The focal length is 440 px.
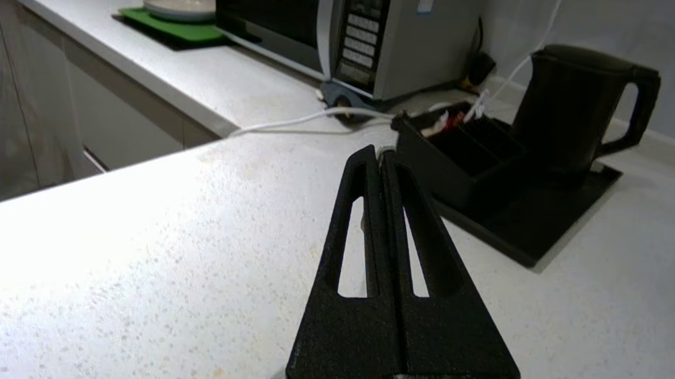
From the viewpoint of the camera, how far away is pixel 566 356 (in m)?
0.396

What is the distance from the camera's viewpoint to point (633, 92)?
2.621 feet

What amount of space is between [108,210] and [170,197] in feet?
0.216

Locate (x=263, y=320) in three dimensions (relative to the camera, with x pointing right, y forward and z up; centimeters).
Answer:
(-6.3, 38.0, -11.3)

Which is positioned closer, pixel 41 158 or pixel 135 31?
pixel 135 31

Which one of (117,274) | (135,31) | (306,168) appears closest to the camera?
(117,274)

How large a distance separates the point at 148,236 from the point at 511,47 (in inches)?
32.35

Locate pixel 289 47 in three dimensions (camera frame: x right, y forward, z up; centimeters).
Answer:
(-9.5, 87.2, 28.2)

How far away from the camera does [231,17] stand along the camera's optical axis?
0.957m

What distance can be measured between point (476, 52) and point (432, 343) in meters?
1.003

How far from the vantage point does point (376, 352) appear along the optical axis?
0.070m

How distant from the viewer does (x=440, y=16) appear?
2.653 feet

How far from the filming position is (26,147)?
1575 mm

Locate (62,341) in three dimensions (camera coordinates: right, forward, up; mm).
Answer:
(-209, 335, -115)

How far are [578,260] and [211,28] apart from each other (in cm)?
93.2

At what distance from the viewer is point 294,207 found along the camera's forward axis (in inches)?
20.66

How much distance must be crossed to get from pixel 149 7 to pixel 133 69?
0.264m

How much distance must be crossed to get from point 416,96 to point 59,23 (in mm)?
893

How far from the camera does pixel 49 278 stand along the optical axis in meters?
0.381

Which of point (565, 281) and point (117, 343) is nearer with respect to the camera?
point (117, 343)

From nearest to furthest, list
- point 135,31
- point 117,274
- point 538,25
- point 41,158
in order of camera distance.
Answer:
point 117,274 → point 538,25 → point 135,31 → point 41,158

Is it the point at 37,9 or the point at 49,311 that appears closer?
the point at 49,311

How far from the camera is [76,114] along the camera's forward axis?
1.277 m
